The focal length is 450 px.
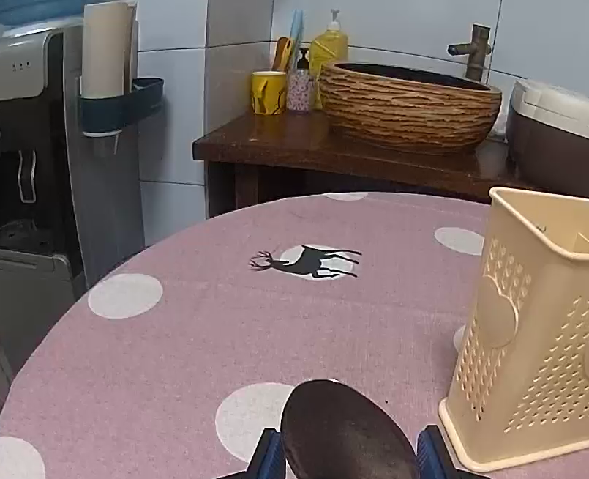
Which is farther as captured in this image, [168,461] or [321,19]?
[321,19]

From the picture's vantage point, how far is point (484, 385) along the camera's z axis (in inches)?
8.48

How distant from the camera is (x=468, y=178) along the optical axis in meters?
0.747

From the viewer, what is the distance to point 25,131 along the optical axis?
0.670 meters

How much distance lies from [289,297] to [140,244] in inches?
29.85

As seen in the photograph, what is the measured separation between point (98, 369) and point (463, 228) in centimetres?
44.5

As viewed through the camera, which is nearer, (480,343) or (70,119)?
(480,343)

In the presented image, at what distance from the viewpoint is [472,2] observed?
0.998 meters

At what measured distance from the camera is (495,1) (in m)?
0.977

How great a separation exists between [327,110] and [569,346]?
78.1 centimetres

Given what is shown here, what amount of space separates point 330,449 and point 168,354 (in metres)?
0.226

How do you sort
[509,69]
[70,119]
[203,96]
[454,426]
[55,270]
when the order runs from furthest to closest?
[509,69], [203,96], [55,270], [70,119], [454,426]

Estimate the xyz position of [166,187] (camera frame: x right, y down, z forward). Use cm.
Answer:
(-28.9, -12.3, 98.8)

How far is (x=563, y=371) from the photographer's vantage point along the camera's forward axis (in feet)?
0.624

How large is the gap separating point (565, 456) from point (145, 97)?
0.811m

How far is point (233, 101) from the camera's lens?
1013 millimetres

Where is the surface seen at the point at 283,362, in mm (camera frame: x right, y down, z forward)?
(-9, 88, 315)

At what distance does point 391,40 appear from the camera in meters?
1.099

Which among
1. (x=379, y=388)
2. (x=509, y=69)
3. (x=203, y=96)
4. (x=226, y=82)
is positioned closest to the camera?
(x=379, y=388)

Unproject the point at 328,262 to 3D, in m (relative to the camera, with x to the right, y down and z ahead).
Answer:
(0.033, 0.023, 0.444)

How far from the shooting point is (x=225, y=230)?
50.1 centimetres

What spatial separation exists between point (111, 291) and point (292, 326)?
0.572 feet

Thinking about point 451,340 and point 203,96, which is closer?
point 451,340
